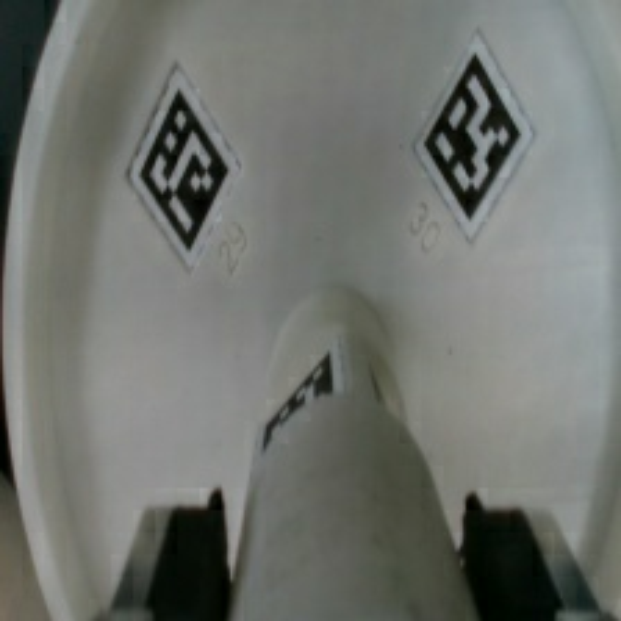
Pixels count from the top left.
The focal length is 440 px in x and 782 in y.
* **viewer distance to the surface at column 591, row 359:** 13.7 centimetres
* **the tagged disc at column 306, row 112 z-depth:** 13.1 centimetres
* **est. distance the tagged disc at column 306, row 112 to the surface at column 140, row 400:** 7.7 centimetres
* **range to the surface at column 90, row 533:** 15.3 centimetres
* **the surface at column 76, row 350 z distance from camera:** 14.4 centimetres
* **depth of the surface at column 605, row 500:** 14.1 centimetres
